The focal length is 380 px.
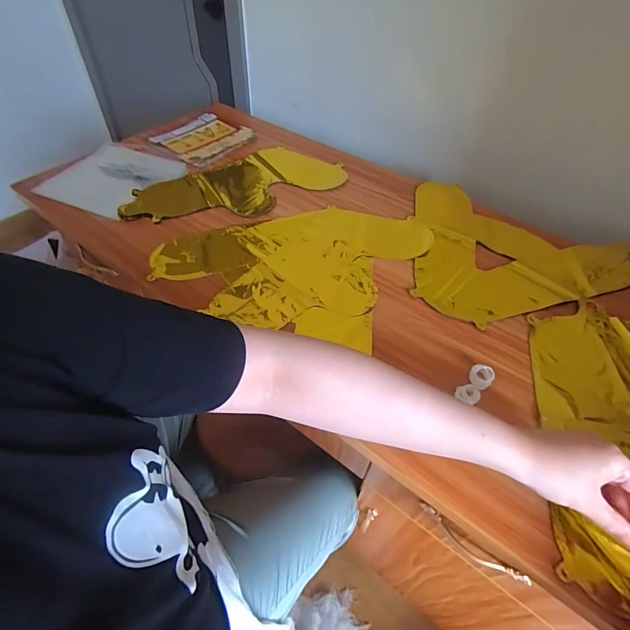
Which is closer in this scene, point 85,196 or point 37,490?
point 37,490

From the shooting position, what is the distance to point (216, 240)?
2.153ft

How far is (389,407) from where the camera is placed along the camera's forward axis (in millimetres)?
353

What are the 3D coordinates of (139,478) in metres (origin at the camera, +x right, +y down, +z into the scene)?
(-0.139, 0.129, 0.304)

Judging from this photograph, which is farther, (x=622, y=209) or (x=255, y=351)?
(x=622, y=209)

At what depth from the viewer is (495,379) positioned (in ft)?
1.624

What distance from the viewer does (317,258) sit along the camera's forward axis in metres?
0.628

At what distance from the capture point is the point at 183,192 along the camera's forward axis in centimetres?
75.5

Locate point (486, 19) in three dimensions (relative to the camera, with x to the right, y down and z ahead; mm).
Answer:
(398, -686, 893)

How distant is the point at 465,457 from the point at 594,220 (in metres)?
0.777

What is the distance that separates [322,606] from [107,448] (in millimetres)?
910

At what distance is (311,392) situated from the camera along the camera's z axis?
1.179ft

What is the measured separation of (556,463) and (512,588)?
0.256 meters

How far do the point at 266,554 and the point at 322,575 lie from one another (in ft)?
1.791

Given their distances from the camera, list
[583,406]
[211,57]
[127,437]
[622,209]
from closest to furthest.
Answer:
[127,437]
[583,406]
[622,209]
[211,57]

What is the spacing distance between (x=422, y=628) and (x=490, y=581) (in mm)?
598

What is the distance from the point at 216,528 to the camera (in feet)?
1.829

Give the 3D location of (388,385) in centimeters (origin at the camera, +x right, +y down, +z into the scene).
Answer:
(6.8, 6.5, 35.7)

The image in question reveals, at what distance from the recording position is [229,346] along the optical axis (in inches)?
13.50

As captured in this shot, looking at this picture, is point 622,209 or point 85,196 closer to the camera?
point 85,196

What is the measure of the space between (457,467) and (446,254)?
0.364 m

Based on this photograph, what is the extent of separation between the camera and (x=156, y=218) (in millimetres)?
688

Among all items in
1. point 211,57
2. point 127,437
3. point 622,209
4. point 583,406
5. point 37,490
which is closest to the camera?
point 37,490
